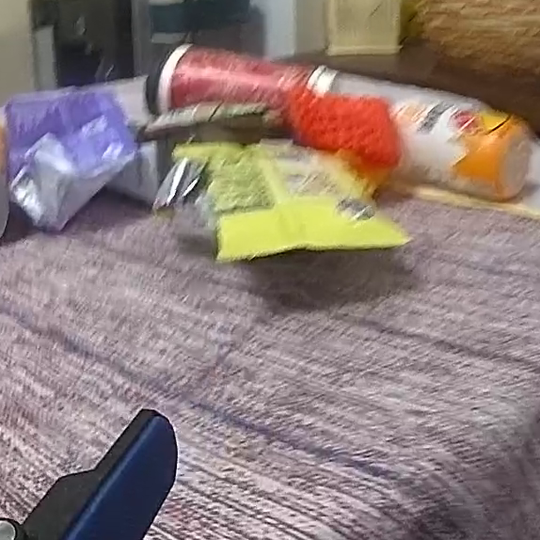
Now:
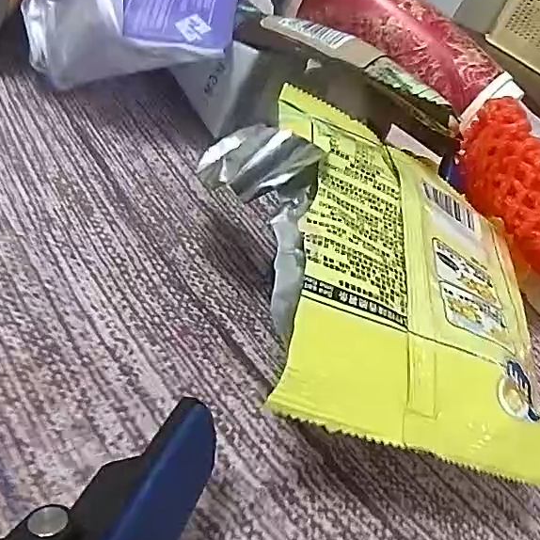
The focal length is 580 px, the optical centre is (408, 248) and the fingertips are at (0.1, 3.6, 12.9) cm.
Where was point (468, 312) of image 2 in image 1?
[312, 190]
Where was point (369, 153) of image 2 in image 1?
[233, 153]
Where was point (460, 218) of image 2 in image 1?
[301, 158]
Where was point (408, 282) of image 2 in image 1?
[271, 191]
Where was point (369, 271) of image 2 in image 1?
[248, 195]
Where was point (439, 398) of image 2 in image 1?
[301, 225]
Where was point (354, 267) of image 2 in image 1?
[239, 197]
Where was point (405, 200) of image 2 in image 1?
[259, 163]
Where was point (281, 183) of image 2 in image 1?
[193, 188]
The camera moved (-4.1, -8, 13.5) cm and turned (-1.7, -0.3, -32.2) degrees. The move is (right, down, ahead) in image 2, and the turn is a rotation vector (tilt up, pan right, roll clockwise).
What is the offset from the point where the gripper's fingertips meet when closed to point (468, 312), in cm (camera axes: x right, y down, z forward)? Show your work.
In image 1: (312, 190)
Lens distortion: small
Without the rotation = (312, 190) rotated by (1.7, 0.3, 32.2) degrees = (365, 132)
Disparity in y = 132 − 312 = -180 px
Pixels from centre = 132 − 248 = -116 px
Depth = (focal length × move down − pixels from centre × move ahead) ÷ disparity = (580 × (-8) − (-116) × 13.5) ÷ (-180) = (-4640 − (-1566)) ÷ (-180) = -3074 ÷ (-180) = 17.1 cm
Right of the camera = (x − centre x) × depth ÷ focal length = (468 − 408) × 17.1 ÷ 580 = 1.8 cm
Down from the camera = (y − centre y) × depth ÷ focal length = (312 − 248) × 17.1 ÷ 580 = 1.9 cm
From the fingertips = (right, down, depth) − fingertips = (1.8, 1.9, 17.1) − (0.1, 3.6, 12.9) = (1.7, -1.7, 4.2) cm
Between the fingers? no
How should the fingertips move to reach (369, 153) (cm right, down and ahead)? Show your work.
In image 1: (233, 153)
Lens distortion: too large to triangulate
Depth ≈ 19.3 cm
Right of the camera = (x − centre x) × depth ÷ focal length = (369 − 408) × 19.3 ÷ 580 = -1.3 cm
Down from the camera = (y − centre y) × depth ÷ focal length = (153 − 248) × 19.3 ÷ 580 = -3.2 cm
From the fingertips = (right, down, depth) − fingertips = (-1.3, -3.2, 19.3) − (0.1, 3.6, 12.9) = (-1.4, -6.8, 6.4) cm
Between the fingers? no
